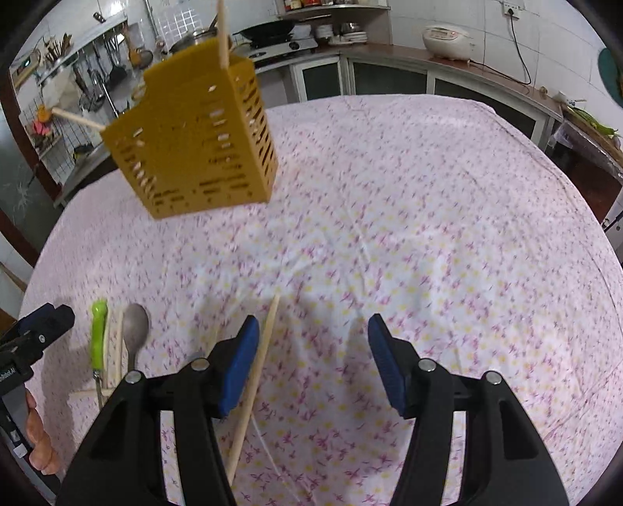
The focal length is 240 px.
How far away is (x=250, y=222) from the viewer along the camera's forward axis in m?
0.21

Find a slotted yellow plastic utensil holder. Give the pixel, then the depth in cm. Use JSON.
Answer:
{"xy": [195, 144], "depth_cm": 17.1}

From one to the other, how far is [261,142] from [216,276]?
5.09 inches

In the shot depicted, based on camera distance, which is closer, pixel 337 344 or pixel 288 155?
pixel 337 344

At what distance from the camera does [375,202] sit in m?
0.20

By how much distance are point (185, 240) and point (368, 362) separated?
0.19m

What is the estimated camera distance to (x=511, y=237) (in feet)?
0.52

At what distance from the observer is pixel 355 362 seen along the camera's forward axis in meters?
0.13

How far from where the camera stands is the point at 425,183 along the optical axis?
0.21 m

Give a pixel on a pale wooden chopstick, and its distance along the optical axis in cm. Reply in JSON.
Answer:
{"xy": [255, 383], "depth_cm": 13.1}

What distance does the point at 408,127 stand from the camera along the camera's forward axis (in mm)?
279

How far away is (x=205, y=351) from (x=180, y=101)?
0.19 meters

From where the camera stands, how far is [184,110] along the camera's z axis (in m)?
0.14

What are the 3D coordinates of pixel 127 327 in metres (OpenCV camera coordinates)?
(-0.158, 0.062, 0.153)

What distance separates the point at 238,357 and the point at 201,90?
178 mm

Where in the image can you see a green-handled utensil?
(98, 335)

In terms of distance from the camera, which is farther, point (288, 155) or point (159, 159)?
point (288, 155)

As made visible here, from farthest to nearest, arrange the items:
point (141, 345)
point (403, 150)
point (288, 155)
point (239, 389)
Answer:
point (288, 155) → point (403, 150) → point (141, 345) → point (239, 389)

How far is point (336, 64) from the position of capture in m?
0.99

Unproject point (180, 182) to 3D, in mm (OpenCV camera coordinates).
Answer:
(-130, -72, 202)
